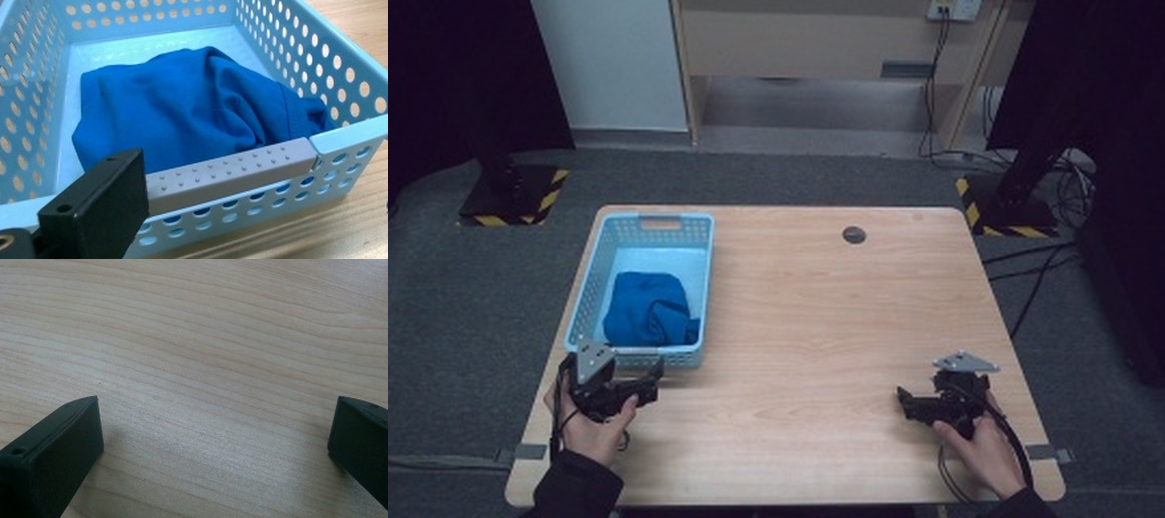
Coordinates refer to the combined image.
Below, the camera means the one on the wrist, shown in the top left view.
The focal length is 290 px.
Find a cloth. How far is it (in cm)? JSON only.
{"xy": [181, 109], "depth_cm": 15.1}
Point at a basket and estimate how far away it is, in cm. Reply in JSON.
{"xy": [367, 121], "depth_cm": 12.9}
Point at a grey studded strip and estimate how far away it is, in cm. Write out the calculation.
Location: (229, 171)
Endpoints: (227, 157), (236, 193)
Span in the image = sqrt((236 - 227)^2 + (193 - 157)^2) = 37 px
Real span ≈ 1.5 cm
Depth = focal length * real span / span in the image = 290 * 1.5 / 37 = 11.8 cm
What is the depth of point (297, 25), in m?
0.227
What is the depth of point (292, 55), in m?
0.238
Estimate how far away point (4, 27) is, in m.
0.183
